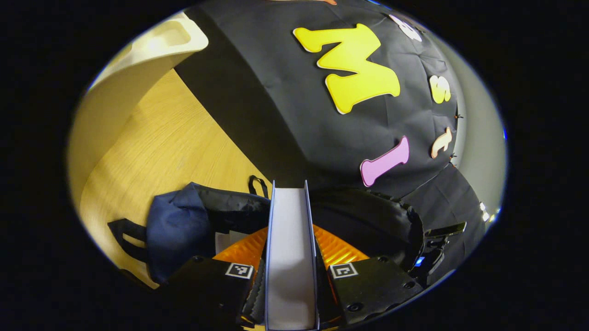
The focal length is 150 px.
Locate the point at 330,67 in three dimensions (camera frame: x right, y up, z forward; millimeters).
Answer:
(107, 334, 323)

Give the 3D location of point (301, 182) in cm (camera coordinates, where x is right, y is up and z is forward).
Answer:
(3.1, -6.9, 59.5)

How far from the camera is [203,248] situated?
136 millimetres

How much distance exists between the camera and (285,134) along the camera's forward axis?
444 mm

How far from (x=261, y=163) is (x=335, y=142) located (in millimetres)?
278

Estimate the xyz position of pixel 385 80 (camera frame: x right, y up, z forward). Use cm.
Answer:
(32.9, 35.2, 35.0)

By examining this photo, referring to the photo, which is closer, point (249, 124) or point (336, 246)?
point (336, 246)

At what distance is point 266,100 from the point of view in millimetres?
361

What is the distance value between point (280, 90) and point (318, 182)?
1.387ft

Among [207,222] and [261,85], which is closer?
[207,222]

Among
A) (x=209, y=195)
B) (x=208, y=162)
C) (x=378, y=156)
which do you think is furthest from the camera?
(x=378, y=156)

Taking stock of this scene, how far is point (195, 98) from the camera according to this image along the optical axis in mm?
303

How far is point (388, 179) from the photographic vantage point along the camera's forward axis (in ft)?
2.192

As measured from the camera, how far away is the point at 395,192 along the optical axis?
0.745m

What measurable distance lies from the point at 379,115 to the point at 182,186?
628 mm

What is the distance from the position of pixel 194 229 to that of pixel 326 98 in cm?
47.4

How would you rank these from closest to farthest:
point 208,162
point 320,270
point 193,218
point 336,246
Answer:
point 320,270 → point 336,246 → point 193,218 → point 208,162

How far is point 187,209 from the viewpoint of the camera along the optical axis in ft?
0.499

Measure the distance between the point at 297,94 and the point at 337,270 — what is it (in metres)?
0.431

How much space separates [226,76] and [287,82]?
0.567ft

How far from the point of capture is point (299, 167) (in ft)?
1.768

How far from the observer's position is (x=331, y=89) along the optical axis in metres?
0.372
